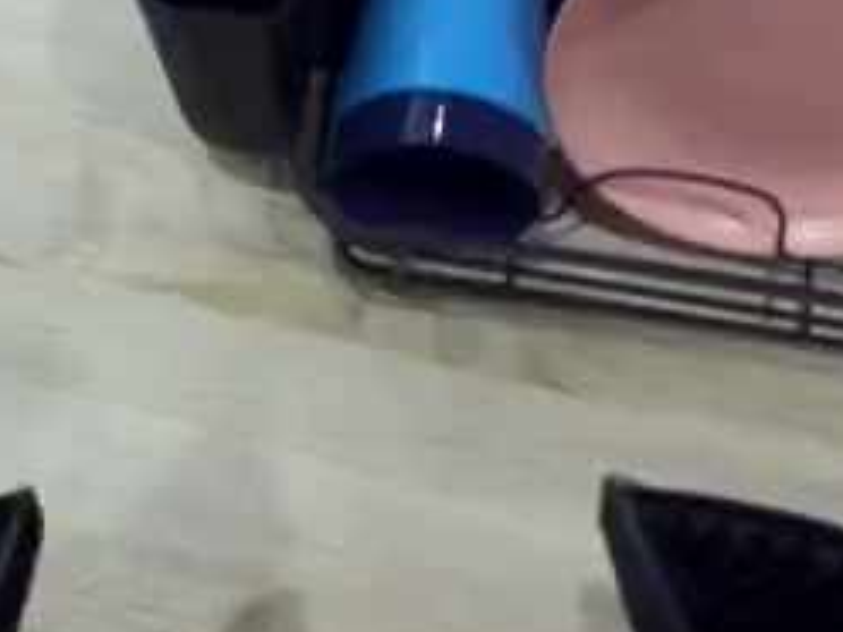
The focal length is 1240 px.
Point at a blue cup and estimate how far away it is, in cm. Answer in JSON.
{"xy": [436, 144], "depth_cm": 38.9}
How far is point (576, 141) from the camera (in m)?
0.428
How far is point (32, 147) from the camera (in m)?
0.491
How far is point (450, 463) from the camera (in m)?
0.460
